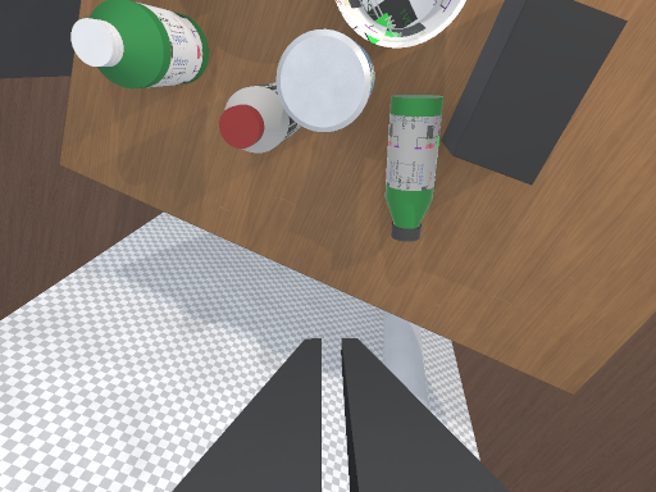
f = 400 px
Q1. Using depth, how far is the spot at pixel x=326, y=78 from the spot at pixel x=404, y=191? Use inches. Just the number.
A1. 6

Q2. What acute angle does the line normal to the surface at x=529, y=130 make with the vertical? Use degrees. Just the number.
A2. 0

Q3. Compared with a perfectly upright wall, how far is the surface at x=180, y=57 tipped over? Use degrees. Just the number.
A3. 0

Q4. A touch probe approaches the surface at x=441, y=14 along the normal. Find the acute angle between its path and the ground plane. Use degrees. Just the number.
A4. 15

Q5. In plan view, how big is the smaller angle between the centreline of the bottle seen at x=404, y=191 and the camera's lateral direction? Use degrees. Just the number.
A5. 90

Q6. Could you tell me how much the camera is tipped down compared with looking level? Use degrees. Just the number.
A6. 65

